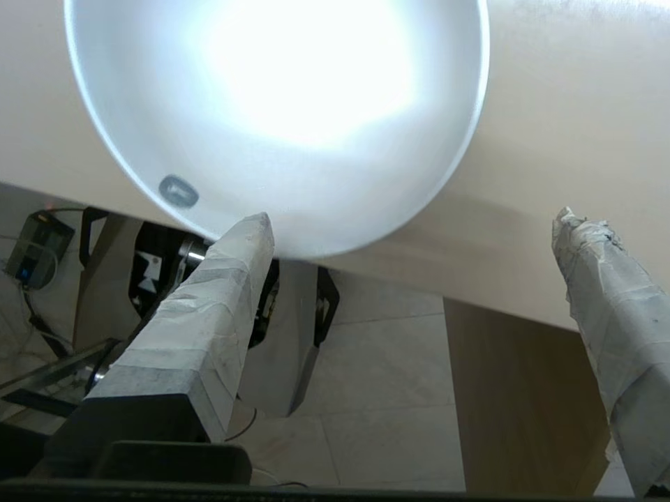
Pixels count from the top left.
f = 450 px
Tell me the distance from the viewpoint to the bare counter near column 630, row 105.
Around 178 mm.
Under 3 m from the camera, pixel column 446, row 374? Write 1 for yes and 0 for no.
1
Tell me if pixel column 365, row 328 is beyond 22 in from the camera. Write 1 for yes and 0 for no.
1
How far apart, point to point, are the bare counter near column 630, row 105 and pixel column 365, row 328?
Around 1218 mm.
